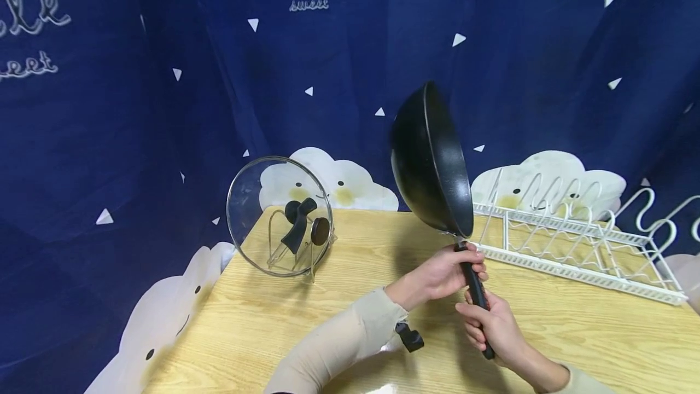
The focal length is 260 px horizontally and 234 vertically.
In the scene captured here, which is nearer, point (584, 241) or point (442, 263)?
point (442, 263)

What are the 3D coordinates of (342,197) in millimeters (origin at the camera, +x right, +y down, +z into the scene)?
(-13, 3, 815)

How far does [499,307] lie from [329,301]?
0.337 m

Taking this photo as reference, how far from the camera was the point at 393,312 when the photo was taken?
37.5cm

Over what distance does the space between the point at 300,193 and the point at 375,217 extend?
250 millimetres

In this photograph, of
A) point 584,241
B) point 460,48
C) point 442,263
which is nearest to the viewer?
point 442,263

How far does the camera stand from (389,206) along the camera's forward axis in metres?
0.810

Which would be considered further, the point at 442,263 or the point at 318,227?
the point at 318,227

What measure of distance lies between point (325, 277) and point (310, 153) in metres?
0.367

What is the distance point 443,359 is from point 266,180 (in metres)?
0.654

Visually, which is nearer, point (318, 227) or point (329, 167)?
point (318, 227)

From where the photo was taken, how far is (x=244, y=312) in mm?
571

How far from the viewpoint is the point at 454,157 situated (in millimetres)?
568

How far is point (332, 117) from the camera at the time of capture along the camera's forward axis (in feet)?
2.146

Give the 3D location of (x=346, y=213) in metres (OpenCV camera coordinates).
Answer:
(0.000, 0.060, 0.817)

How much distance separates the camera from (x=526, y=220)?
2.322 ft

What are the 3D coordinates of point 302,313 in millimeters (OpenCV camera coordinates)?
(-94, 276, 557)

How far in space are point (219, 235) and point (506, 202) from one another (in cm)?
77.0

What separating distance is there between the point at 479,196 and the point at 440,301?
1.134 feet

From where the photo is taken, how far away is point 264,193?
832 mm

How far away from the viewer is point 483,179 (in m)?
0.710

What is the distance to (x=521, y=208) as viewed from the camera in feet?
2.315

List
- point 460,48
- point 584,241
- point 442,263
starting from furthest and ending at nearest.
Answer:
point 584,241, point 460,48, point 442,263
